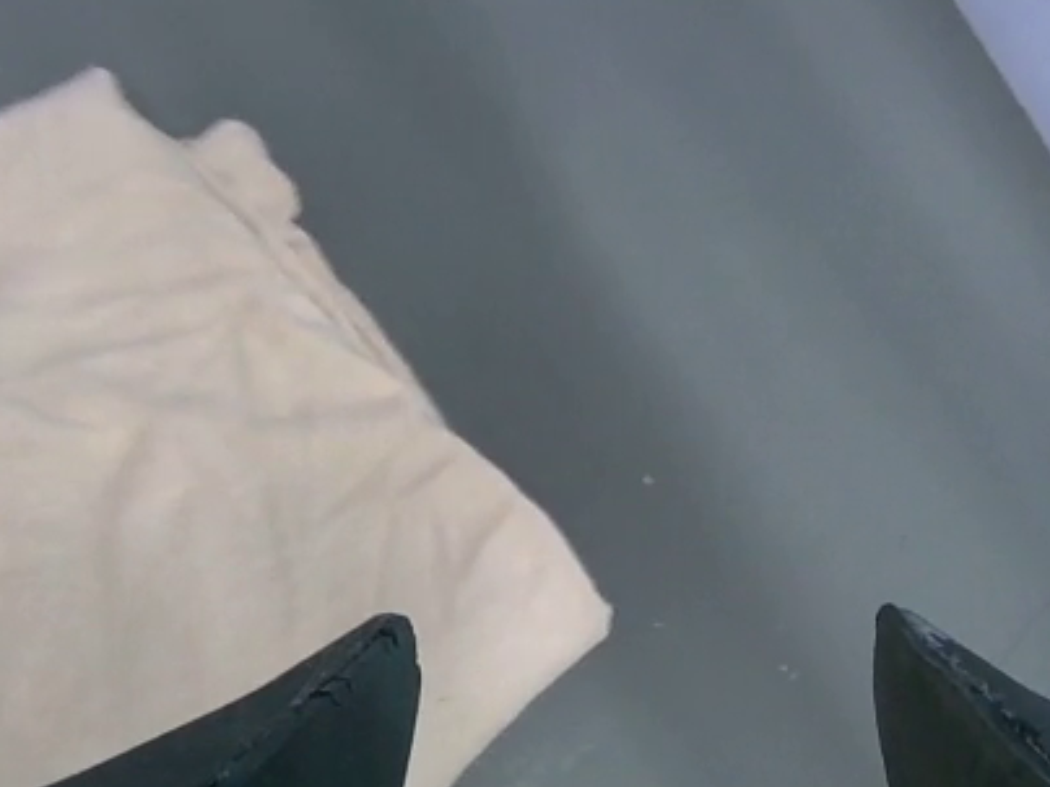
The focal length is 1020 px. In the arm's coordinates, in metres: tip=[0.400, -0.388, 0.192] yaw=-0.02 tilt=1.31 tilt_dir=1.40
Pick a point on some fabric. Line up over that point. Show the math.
Fabric: at (115, 458)
Where the gripper would land: (358, 775)
Error right in the picture ≈ -0.076 m
Error up in the picture ≈ 0.066 m
Picture right, in the arm's axes = (cos(yaw), sin(yaw)) = (cos(-0.02), sin(-0.02)) = (1.000, -0.020)
Picture up, in the arm's axes = (-sin(yaw), cos(yaw)) = (0.020, 1.000)
Move = error right × picture right + error up × picture up = -0.076 × (1.000, -0.020) + 0.066 × (0.020, 1.000) = (-0.075, 0.068) m
Target = tip + move = (0.400, -0.388) + (-0.075, 0.068) = (0.325, -0.320) m
Distance to move = √((-0.075)² + 0.068²) = 0.101 m
Lined up already (within 0.02 m)? 0.101 ≥ 0.02, so no
